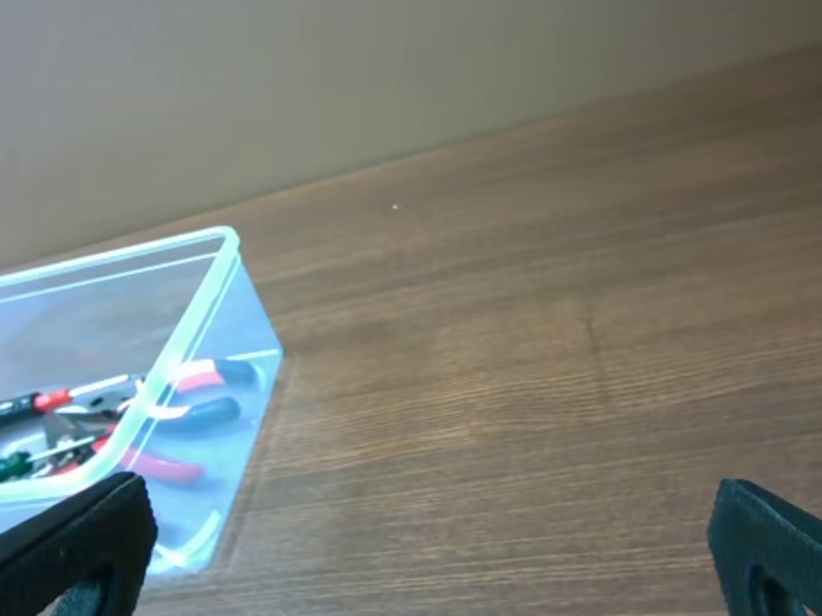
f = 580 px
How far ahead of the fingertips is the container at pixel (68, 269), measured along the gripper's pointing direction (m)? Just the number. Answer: 0.280
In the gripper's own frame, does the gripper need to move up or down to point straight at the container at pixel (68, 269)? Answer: down
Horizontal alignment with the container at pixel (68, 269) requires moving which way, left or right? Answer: left
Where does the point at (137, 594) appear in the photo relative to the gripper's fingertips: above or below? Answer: below
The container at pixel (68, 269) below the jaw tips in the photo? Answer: no
